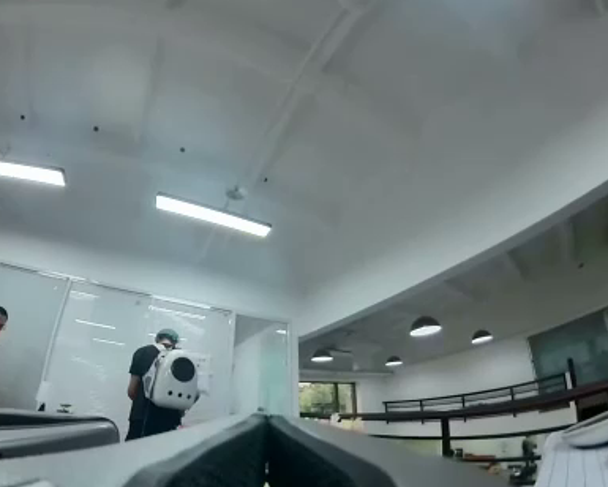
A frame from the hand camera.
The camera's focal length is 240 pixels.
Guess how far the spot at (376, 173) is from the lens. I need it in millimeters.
about 3130 mm
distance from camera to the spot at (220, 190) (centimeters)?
about 307.6 cm
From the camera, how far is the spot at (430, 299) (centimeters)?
about 567.8 cm
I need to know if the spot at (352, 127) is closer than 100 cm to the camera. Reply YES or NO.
NO
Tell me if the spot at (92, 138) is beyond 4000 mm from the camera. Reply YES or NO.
NO
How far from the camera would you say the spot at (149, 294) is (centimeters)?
about 263.5 cm
